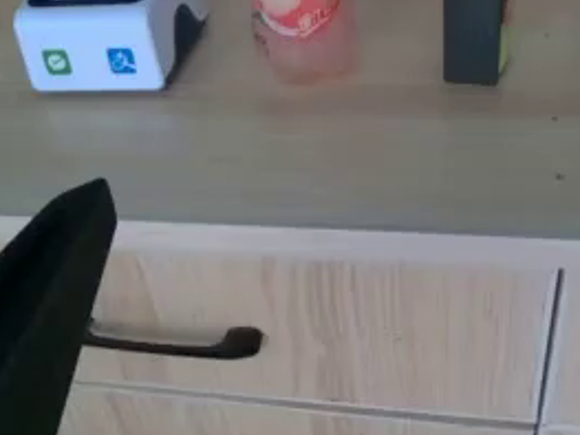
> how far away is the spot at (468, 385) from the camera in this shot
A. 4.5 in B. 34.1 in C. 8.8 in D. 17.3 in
D. 17.3 in
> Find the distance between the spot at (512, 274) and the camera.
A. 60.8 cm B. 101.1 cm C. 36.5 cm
C. 36.5 cm
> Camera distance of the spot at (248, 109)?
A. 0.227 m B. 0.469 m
B. 0.469 m
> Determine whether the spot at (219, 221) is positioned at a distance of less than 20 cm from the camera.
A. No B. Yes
A. No
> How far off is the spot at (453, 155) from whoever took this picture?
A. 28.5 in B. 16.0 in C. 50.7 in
B. 16.0 in
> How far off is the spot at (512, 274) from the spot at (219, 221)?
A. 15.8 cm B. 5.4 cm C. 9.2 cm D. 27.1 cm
A. 15.8 cm
